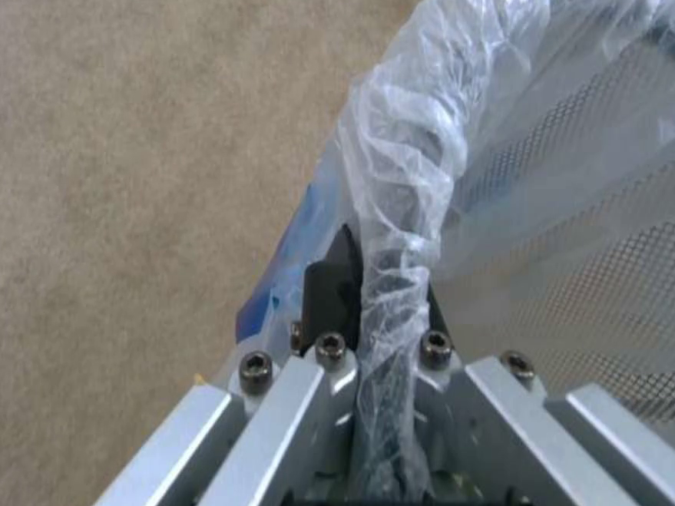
Q: Work out how far the surface at 380,114 is from the surface at 607,297. Measure in cm.
A: 15.5 cm
Q: what depth is the surface at 84,378 at
Measure in cm.
A: 39.4 cm
Q: What distance is the surface at 573,111 from the camera at? Measure in cm.
A: 16.6 cm
